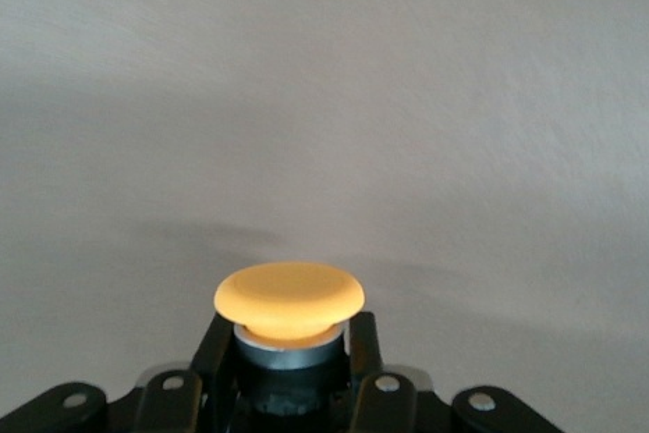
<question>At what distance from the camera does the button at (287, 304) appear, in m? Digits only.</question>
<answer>0.133</answer>
